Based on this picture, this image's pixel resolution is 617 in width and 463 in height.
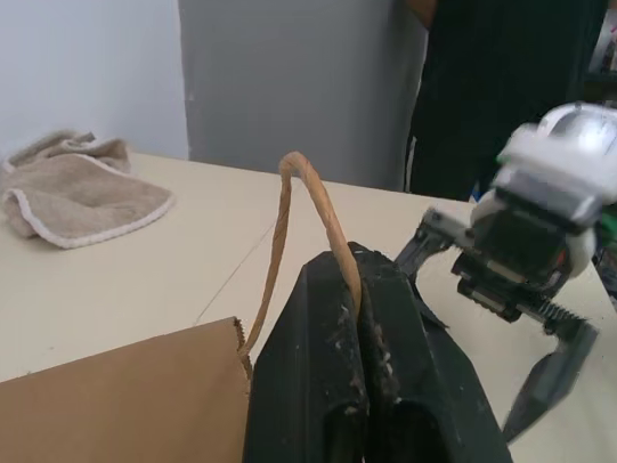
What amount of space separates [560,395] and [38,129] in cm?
71.0

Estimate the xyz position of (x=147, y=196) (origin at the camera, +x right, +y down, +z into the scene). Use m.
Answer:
(-0.210, -0.045, 0.590)

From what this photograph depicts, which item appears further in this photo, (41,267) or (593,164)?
(41,267)

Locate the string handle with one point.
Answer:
(332, 224)

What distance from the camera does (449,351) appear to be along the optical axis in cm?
6.5

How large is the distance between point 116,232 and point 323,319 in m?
0.509

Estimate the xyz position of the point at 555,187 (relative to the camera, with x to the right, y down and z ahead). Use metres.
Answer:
(0.099, -0.018, 0.179)

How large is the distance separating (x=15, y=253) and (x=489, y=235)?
0.484 meters

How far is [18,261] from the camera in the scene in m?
0.471

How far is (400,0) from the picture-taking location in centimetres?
87.7

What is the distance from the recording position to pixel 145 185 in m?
0.606

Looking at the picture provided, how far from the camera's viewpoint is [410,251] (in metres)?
0.252

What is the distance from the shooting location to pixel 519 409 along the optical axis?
0.198 meters

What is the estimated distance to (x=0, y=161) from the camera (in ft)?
1.981

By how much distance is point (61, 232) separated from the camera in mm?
499

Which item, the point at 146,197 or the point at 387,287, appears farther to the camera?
the point at 146,197

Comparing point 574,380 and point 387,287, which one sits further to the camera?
point 574,380

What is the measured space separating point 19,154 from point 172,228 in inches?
10.34
